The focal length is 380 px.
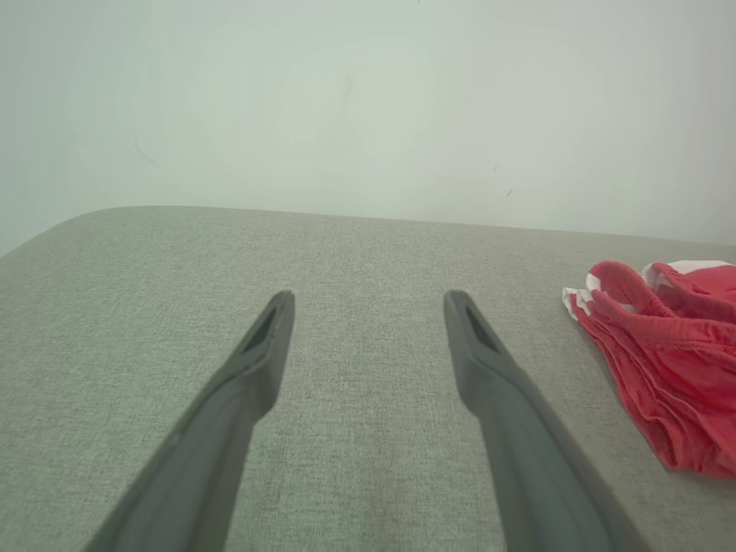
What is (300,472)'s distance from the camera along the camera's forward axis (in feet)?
0.588

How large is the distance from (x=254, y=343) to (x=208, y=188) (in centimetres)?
60.0

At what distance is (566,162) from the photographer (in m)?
0.607

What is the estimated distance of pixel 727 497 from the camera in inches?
7.09

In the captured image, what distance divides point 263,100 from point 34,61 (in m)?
0.339

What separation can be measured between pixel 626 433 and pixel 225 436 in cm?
23.4

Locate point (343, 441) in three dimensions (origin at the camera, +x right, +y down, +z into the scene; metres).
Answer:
(-0.013, 0.088, 0.193)

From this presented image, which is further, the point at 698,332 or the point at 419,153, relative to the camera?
the point at 419,153

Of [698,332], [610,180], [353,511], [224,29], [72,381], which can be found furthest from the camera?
[610,180]

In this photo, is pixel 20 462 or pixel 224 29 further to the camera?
pixel 224 29

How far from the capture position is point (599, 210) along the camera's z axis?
64.5 centimetres

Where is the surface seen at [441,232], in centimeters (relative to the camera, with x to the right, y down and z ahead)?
(8.5, -5.0, 43.0)

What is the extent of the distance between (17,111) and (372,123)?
0.552 m

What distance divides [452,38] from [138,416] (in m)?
0.582

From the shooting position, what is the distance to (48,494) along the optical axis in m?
0.162

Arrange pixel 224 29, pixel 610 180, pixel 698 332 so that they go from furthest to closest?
pixel 610 180, pixel 224 29, pixel 698 332

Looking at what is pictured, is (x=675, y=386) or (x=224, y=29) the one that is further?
(x=224, y=29)

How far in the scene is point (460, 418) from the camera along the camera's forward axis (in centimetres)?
20.8

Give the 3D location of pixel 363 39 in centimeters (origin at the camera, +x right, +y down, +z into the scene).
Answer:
(-0.5, -33.2, 52.5)

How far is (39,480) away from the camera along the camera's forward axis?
0.547 ft

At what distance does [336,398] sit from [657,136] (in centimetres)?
68.0

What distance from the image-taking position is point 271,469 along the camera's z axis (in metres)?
0.180

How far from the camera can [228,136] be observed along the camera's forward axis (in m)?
0.580
